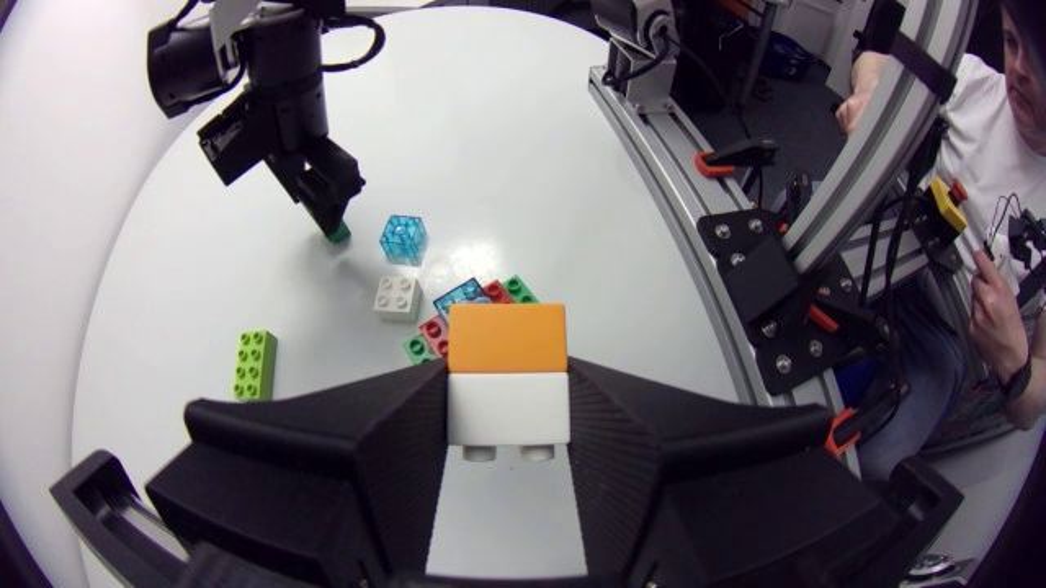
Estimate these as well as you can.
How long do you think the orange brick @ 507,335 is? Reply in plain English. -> Estimated 3.0 cm.
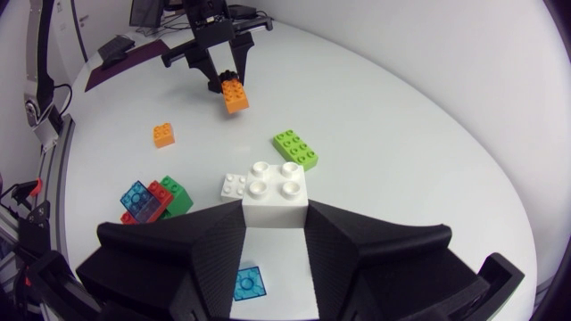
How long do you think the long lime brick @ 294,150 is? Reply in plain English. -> Estimated 6.5 cm.
